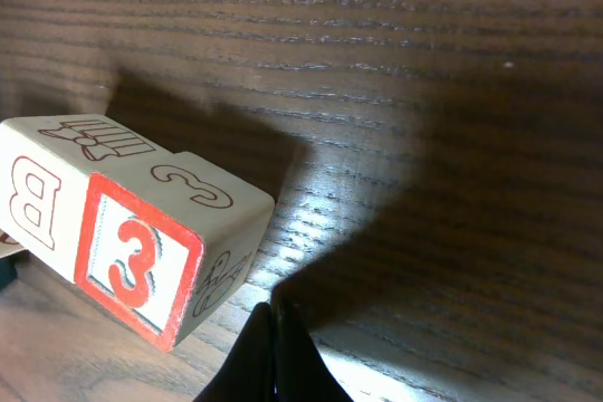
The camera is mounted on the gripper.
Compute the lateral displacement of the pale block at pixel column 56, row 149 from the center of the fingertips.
left: 4.6 centimeters
